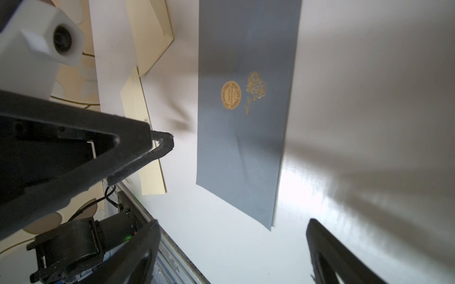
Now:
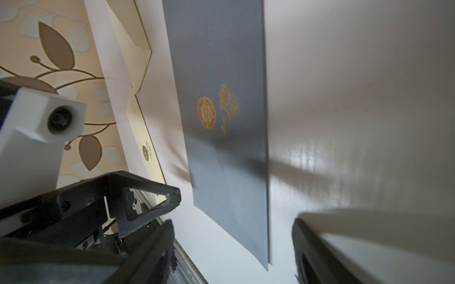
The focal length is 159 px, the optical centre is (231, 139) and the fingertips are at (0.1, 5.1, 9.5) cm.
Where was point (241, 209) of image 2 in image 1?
[250, 178]
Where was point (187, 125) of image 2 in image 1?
[205, 104]
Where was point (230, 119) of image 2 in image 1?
[255, 100]
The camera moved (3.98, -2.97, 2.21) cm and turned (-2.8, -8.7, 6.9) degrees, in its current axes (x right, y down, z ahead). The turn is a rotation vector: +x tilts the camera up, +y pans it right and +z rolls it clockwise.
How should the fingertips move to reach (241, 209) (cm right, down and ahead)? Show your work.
In image 1: (250, 178)
Lens distortion: small
Without the rotation = (250, 178) rotated by (2.8, 8.7, -6.9) degrees = (279, 167)
Shift in y = 167 − 209 = -42 px
Pixels from centre = 167 − 139 = 28 px
Depth = (focal length × move down − pixels from centre × move ahead) / shift = (159 × (-2.97) − 28 × 2.21) / (-42) = (-472.23 − 61.88) / (-42) = -534.11 / (-42) = 12.7 cm
Right of the camera ≈ 0.8 cm
Down from the camera ≈ 5.2 cm
Offset = (right, down, depth) − fingertips = (0.8, 5.2, 12.7) − (0.1, 5.1, 9.5) = (0.7, 0.1, 3.2) cm
Between the fingers? no
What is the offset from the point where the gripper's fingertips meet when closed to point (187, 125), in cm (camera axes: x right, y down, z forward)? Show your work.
In image 1: (205, 104)
Lens distortion: small
Without the rotation = (205, 104) rotated by (2.8, 8.7, -6.9) degrees = (225, 98)
Shift in x = 225 − 187 = 38 px
Pixels from centre = 225 − 231 = -6 px
Depth = (focal length × move right − pixels from centre × move ahead) / shift = (159 × 3.98 − (-6) × 2.21) / 38 = (632.82 − (-13.26)) / 38 = 646.08 / 38 = 17.0 cm
Right of the camera = (x − centre x) × depth / focal length = (187 − 231) × 17.0 / 159 = -4.7 cm
Down from the camera = (y − centre y) × depth / focal length = (125 − 139) × 17.0 / 159 = -1.5 cm
Offset = (right, down, depth) − fingertips = (-4.7, -1.5, 17.0) − (0.1, 5.1, 9.5) = (-4.8, -6.6, 7.5) cm
Between the fingers? no
